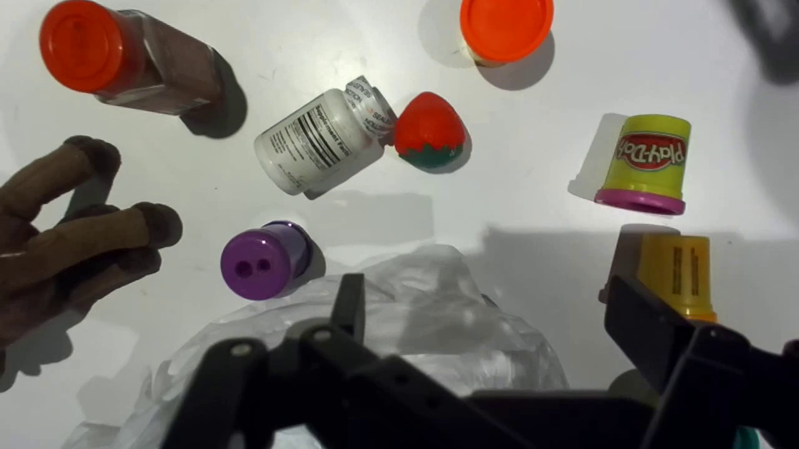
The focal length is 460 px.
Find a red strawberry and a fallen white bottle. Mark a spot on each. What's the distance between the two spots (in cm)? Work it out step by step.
Red strawberry: pixel (429, 127), depth ≈ 27.2 cm
Fallen white bottle: pixel (312, 140), depth ≈ 27.6 cm
Offset in the image plane ≈ 7.1 cm
Depth offset = 27.6 - 27.2 = 0.4 cm
Distance = √(offset in the image plane² + depth offset²) = √(7.1² + 0.4²) = 7.1 cm
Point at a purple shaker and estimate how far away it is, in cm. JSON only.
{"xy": [259, 262], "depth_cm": 28.5}
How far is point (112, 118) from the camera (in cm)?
33.6
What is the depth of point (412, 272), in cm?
30.5
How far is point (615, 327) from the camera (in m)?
0.154
